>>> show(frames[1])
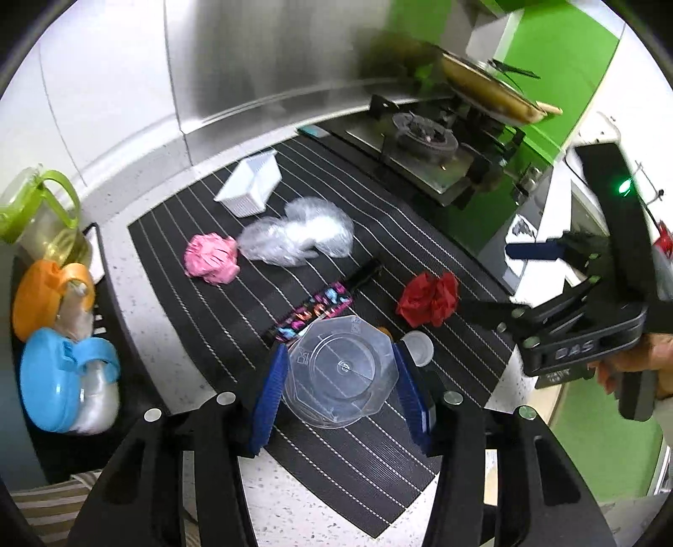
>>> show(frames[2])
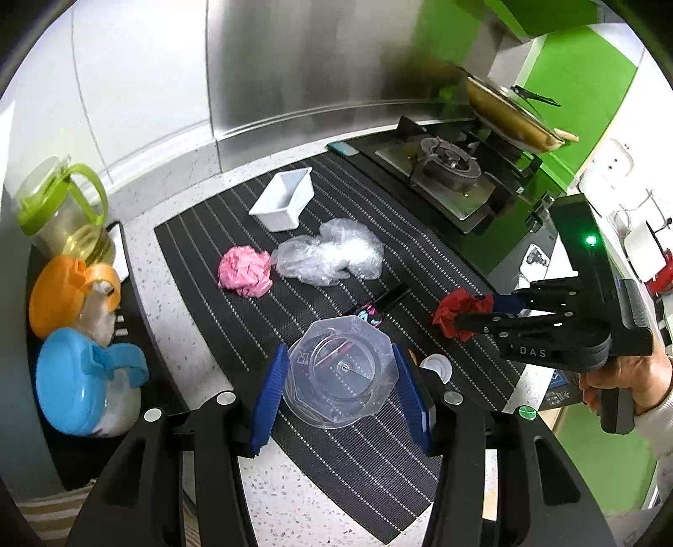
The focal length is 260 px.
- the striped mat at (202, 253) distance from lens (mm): 261
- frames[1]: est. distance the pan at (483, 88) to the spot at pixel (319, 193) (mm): 494
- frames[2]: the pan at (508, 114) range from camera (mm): 403
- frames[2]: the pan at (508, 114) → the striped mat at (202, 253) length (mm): 671
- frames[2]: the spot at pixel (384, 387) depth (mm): 101
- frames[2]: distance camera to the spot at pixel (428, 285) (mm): 287
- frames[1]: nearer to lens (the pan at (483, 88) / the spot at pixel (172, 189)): spot at pixel (172, 189)
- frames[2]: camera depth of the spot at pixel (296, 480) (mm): 168
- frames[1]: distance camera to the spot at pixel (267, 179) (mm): 266
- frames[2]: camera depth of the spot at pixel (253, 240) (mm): 280
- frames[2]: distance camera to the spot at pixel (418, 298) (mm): 276
